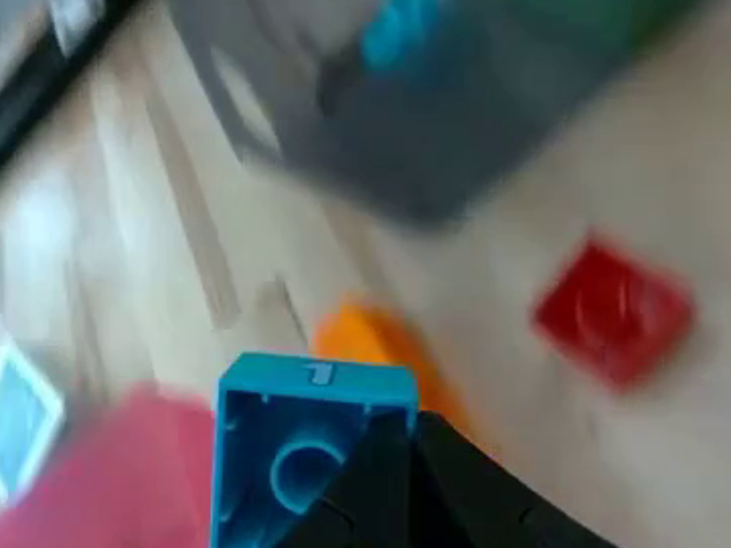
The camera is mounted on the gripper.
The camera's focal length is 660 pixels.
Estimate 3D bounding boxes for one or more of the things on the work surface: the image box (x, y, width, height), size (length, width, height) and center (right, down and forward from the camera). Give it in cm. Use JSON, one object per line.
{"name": "red plastic block", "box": [535, 237, 160, 153], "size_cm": [3.2, 3.1, 2.1], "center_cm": [7.1, 1.3, 18.6]}

